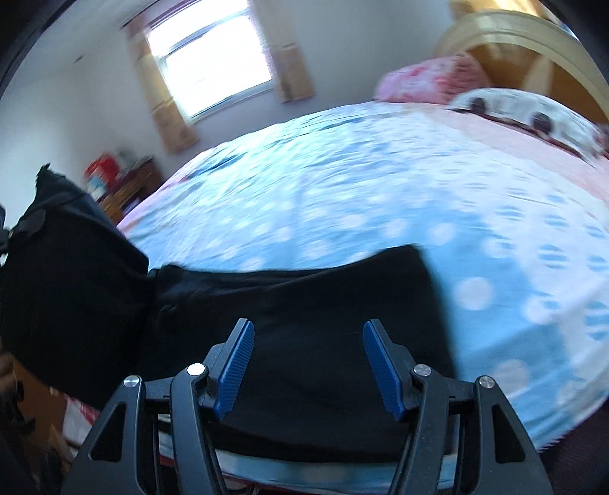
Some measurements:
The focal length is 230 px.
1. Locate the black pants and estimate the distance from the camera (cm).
(305, 305), 19.7 centimetres
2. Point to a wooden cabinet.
(126, 187)
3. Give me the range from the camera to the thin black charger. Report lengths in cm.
I don't see the thin black charger anywhere in the frame.
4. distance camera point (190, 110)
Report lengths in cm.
approx. 188.8 centimetres
